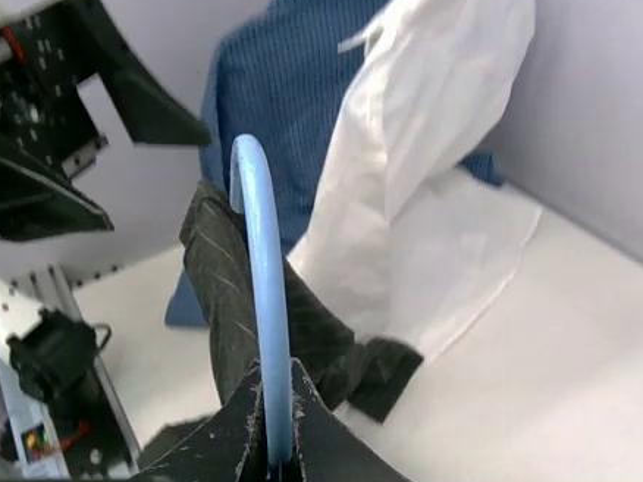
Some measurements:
> i need the depth for the surface at <59, 2>
Report lengths in inches. Leave out the unit.
14.0
> i need the depth for the surface at <33, 315>
Report lengths in inches. Leave out the unit.
23.7
> i need the depth for the surface at <185, 294>
Report lengths in inches. Leave out the unit.
32.3
> i need the depth for the surface at <341, 53>
Report lengths in inches. Leave out the unit.
28.6
> i need the depth for the surface at <524, 18>
Report lengths in inches. Leave out the unit.
28.8
> i need the depth for the surface at <457, 329>
Report lengths in inches. Leave out the unit.
29.6
> Give me the depth of the surface at <511, 313>. Report lengths in inches. Leave out the unit.
30.4
